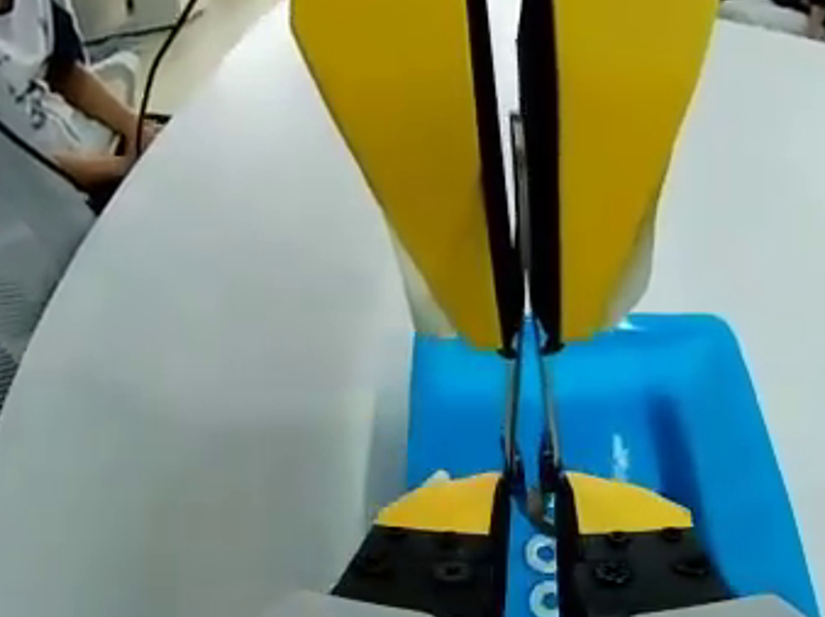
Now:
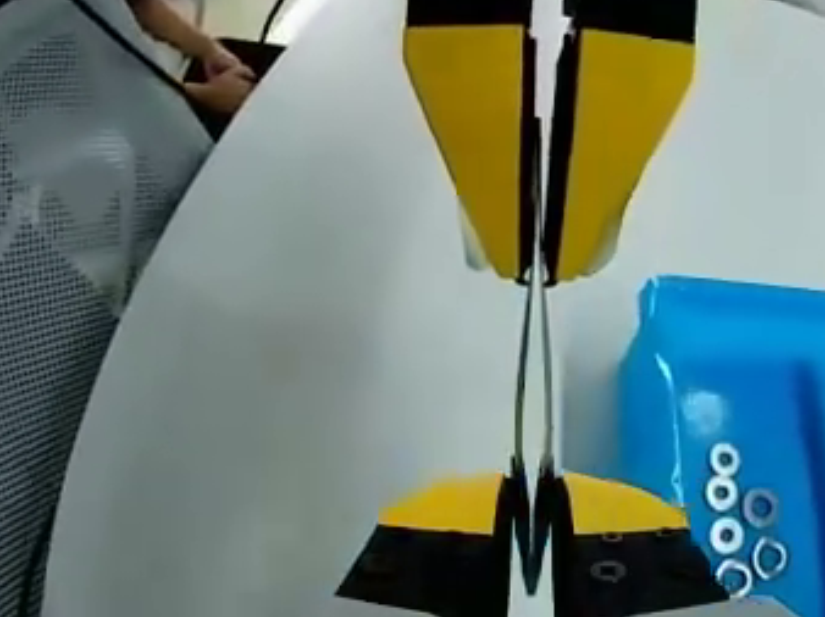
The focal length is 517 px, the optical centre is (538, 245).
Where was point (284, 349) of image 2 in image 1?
[134, 404]
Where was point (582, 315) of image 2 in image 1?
[402, 360]
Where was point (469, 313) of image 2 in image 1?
[291, 363]
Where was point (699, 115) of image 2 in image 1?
hidden
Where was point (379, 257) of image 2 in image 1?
[219, 314]
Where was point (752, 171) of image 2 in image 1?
hidden
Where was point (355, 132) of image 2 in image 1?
[216, 197]
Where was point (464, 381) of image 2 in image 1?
[280, 431]
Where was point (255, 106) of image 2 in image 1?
[137, 179]
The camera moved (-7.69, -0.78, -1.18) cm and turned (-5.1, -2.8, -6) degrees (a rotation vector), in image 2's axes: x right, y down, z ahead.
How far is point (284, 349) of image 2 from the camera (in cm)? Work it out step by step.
In image 1: (134, 404)
Lens distortion: too large to triangulate
Depth: about 21.1 cm
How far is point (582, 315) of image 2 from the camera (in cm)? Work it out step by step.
In image 1: (402, 360)
Lens distortion: small
Corrected for the turn = (402, 360) rotated by (5.1, 2.8, 6) degrees = (422, 298)
Disparity in x = 422 - 582 = -160 px
Pixels from centre = 422 - 538 = -116 px
Depth = (focal length * move right - pixels from centre * move ahead) / disparity = (517 * (-7.69) - (-116) * (-1.18)) / (-160) = (-3975.73 - 136.88) / (-160) = -4112.61 / (-160) = 25.7 cm
